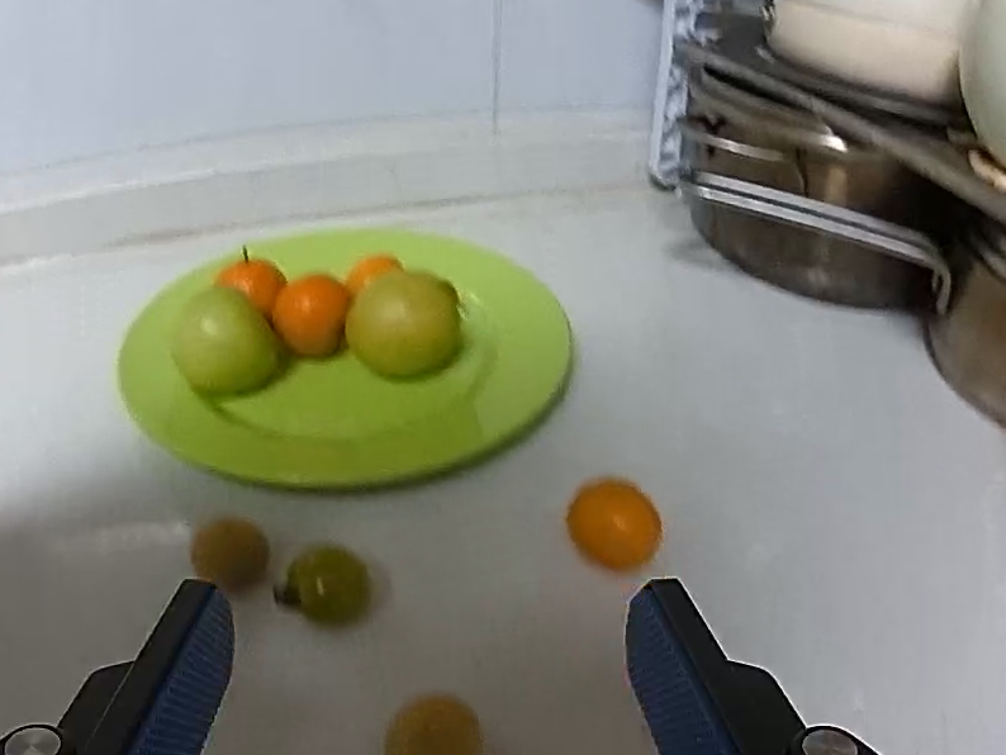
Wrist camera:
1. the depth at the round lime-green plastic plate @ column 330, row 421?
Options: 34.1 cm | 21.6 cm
34.1 cm
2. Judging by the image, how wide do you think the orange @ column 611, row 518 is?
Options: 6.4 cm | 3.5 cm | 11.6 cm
3.5 cm
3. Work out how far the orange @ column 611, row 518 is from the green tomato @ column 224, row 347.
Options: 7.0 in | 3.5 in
7.0 in
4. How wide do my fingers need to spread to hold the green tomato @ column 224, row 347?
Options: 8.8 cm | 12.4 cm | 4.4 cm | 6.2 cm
4.4 cm
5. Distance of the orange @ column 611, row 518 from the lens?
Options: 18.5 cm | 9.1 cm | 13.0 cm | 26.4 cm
26.4 cm
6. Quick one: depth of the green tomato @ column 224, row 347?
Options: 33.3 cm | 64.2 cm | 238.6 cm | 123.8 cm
33.3 cm
